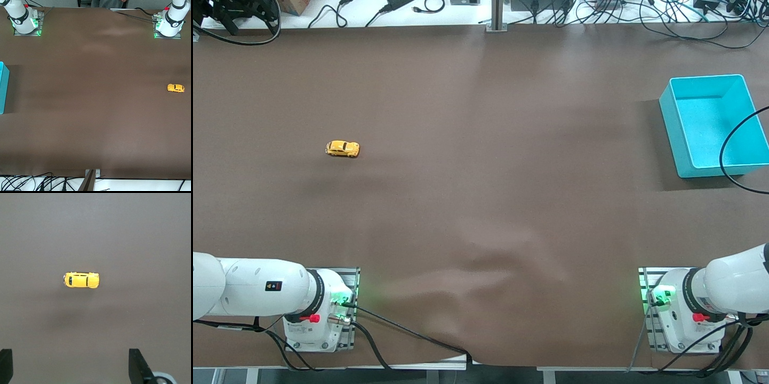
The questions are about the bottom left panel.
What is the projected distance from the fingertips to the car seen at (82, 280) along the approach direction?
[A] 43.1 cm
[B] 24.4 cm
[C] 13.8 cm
A
